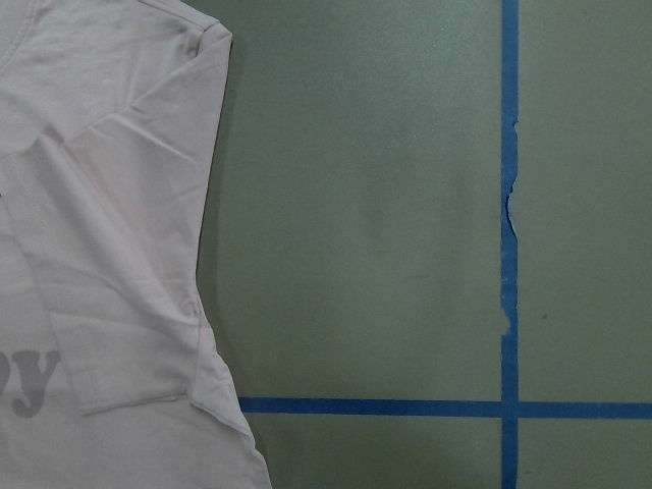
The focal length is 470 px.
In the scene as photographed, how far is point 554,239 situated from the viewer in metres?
0.29

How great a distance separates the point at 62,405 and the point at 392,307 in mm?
221

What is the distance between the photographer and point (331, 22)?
11.75 inches

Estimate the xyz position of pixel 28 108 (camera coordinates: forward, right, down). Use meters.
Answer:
(0.310, -0.198, -0.089)

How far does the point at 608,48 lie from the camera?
287 millimetres

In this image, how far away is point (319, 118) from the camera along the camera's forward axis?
0.30 meters

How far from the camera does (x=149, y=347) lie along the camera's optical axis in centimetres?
29.8

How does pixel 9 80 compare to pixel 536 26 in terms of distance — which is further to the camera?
pixel 9 80

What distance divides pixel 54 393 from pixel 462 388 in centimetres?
25.9

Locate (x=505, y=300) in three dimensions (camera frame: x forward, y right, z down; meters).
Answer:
(0.288, 0.109, 0.035)

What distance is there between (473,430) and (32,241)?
30.6 cm

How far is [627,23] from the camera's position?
28.6 cm

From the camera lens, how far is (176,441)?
0.30 m

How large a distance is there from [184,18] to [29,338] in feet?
0.76

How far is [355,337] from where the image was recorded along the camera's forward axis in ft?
0.96

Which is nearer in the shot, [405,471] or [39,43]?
[405,471]

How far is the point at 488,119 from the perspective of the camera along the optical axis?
0.29 meters

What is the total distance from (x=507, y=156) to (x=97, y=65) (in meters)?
0.27

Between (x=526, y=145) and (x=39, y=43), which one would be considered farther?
(x=39, y=43)

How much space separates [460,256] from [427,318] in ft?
0.14

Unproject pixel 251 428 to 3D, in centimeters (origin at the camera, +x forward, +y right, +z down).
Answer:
(29.7, -4.8, 11.7)
